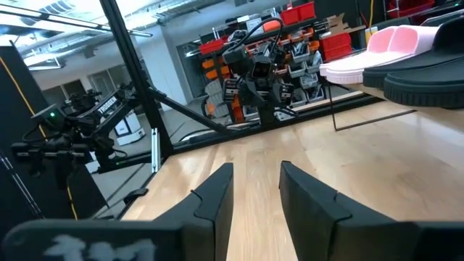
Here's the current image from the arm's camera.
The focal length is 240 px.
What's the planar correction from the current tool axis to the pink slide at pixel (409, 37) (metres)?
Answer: 0.277 meters right and 0.067 meters up
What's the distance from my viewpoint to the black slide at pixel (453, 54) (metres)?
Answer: Around 0.294 meters
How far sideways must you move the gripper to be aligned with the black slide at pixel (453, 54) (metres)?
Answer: 0.268 meters right
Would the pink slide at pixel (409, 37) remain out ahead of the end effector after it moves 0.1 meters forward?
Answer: Yes
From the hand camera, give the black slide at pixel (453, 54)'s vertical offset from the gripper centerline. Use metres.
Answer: 0.045 meters up
